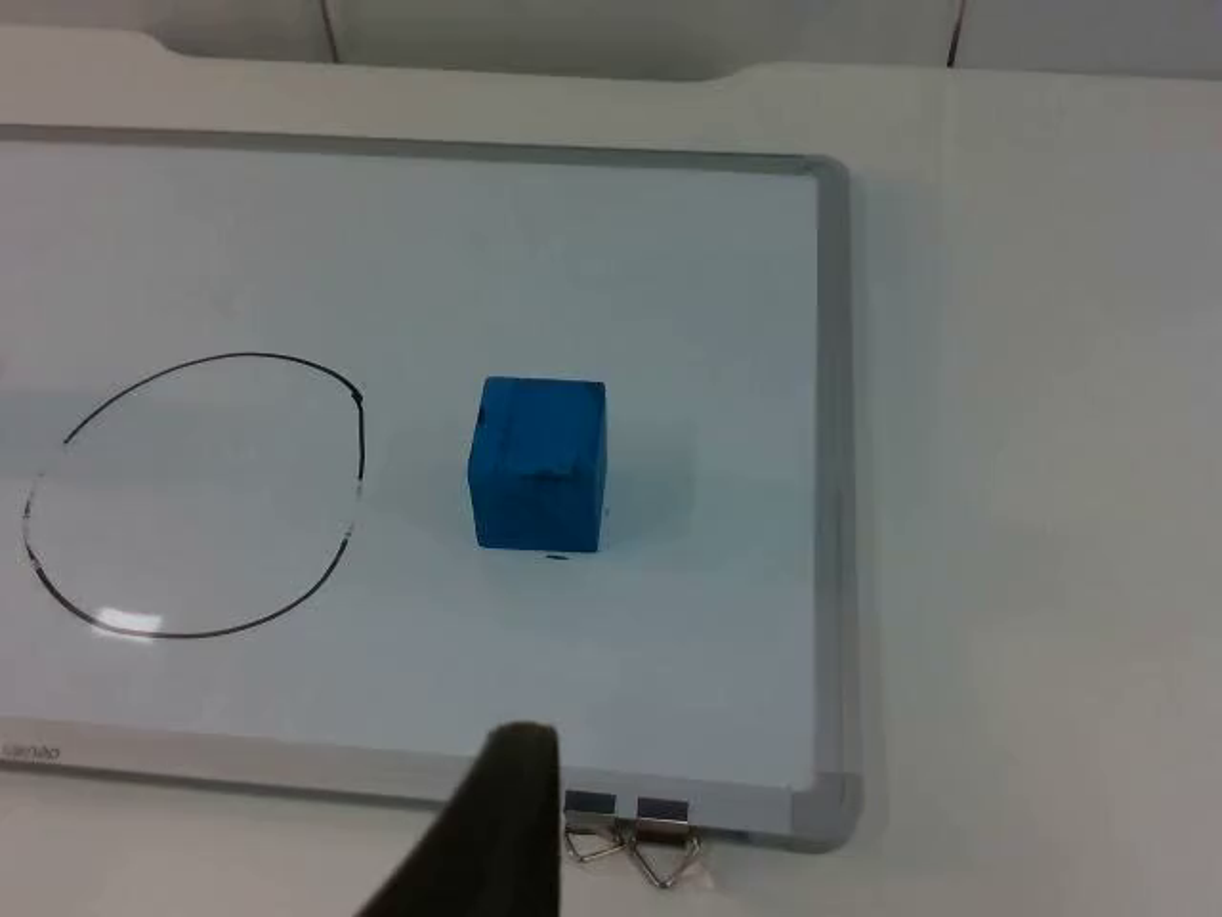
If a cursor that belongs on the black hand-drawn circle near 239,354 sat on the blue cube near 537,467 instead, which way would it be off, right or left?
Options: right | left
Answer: right
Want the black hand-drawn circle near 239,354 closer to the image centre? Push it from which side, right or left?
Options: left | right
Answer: left
